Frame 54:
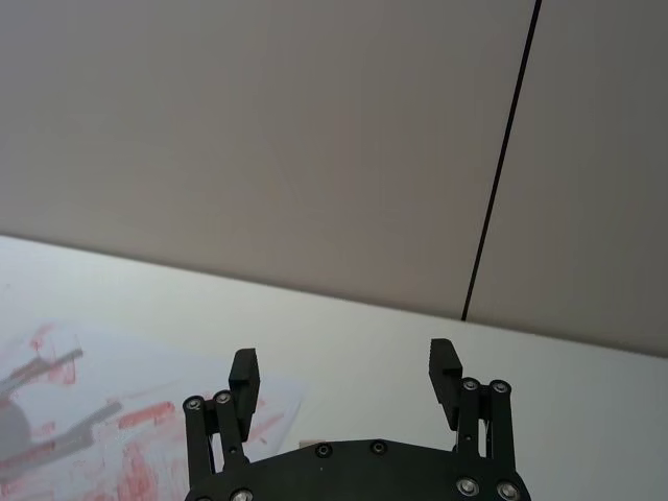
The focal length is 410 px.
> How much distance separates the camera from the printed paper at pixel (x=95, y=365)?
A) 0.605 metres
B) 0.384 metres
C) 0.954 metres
B
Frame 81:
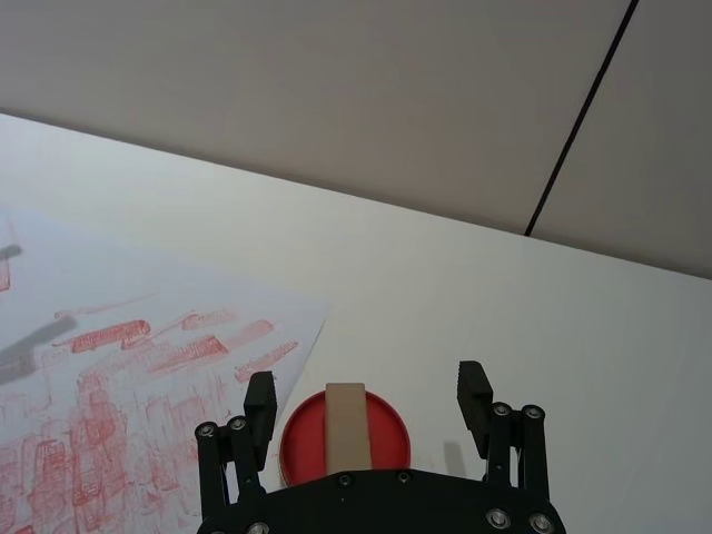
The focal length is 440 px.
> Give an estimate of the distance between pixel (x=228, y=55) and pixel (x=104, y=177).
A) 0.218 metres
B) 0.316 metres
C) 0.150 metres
C
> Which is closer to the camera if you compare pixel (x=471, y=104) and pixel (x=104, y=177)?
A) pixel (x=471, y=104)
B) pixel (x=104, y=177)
A
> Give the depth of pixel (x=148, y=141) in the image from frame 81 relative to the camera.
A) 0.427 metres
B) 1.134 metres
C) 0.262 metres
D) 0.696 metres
A
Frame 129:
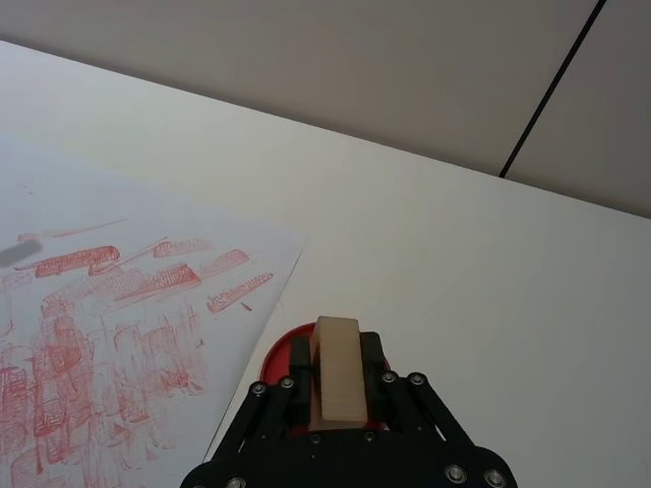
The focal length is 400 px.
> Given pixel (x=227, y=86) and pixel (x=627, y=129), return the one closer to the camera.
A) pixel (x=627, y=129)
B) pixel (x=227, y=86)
A
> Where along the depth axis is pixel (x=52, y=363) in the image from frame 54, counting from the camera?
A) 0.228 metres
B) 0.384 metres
B
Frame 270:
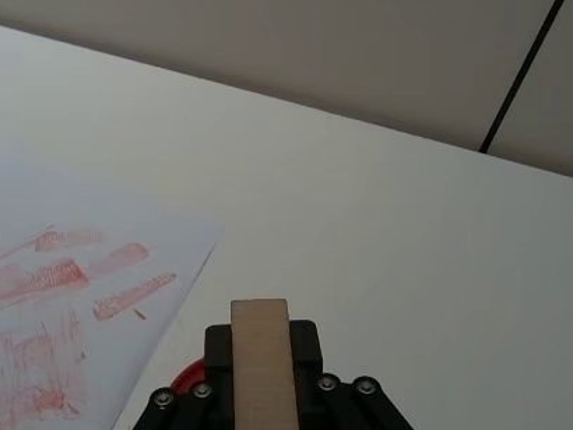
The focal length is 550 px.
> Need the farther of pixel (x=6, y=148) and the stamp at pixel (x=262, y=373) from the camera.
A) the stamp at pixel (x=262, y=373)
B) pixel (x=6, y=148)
B
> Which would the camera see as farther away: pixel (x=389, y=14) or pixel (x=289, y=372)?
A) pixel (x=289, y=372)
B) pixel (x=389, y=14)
B
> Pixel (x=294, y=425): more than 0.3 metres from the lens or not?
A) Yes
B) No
B
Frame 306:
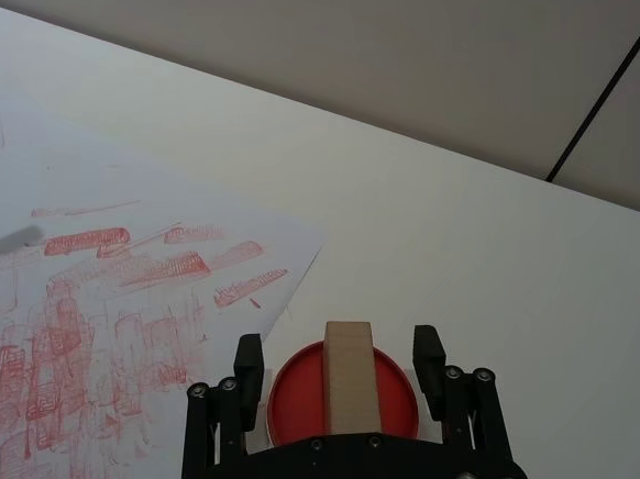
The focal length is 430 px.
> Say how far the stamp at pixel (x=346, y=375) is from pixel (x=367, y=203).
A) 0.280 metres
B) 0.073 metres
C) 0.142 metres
C
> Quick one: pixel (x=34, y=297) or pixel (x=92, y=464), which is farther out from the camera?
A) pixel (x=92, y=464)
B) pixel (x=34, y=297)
B
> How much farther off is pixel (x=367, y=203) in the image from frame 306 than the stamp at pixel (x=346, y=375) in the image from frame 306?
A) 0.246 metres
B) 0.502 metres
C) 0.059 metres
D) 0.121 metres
D
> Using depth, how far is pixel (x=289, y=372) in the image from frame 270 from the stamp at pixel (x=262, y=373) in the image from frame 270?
0.008 metres
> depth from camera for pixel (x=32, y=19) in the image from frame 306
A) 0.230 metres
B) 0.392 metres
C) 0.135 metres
B
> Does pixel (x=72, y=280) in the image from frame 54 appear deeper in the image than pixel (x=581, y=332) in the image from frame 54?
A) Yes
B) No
A
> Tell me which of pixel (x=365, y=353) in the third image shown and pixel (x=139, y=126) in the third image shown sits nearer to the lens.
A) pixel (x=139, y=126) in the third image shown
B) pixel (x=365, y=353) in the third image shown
B
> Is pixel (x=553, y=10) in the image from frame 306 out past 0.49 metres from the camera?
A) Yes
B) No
B
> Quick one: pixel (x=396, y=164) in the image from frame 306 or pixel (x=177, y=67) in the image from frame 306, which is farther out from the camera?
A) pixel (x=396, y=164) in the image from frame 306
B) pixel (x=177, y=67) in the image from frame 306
B
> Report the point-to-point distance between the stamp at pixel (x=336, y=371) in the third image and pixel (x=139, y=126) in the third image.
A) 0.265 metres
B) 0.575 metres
A
